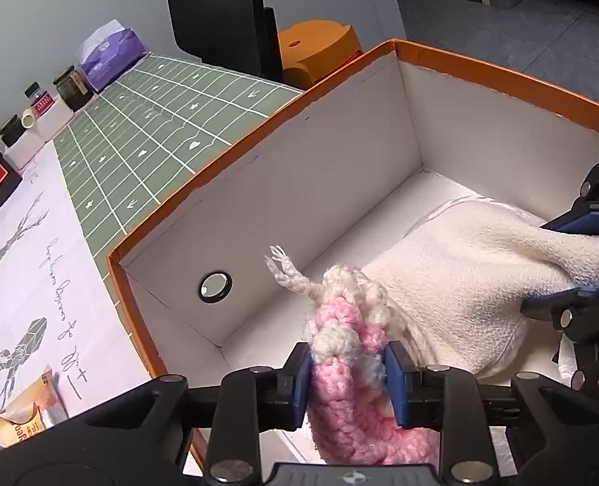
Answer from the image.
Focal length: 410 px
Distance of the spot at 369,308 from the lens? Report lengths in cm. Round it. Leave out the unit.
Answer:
16
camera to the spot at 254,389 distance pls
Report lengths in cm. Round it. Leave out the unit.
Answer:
9
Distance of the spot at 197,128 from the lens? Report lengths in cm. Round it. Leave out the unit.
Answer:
50
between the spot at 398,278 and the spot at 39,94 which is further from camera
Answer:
spot at 39,94
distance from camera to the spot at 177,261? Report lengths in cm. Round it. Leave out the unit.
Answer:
23
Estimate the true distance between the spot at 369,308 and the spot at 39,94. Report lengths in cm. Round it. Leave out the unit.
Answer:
99
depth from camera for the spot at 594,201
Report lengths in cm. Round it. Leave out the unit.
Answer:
13
